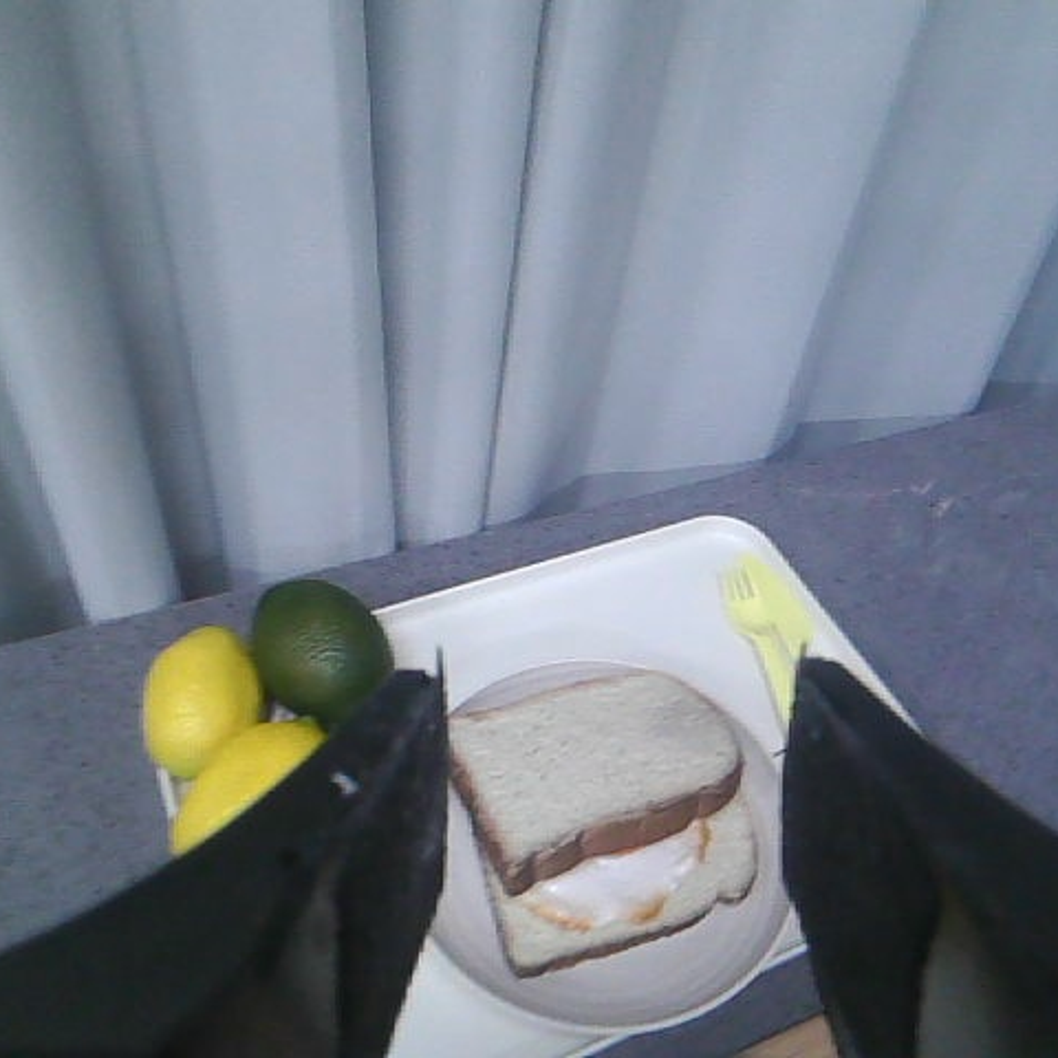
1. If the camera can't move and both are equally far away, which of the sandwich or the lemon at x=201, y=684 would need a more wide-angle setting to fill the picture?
The sandwich
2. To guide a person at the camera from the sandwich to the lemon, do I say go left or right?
Left
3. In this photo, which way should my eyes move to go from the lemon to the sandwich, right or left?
Right
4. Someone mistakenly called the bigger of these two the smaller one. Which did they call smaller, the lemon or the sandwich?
The sandwich
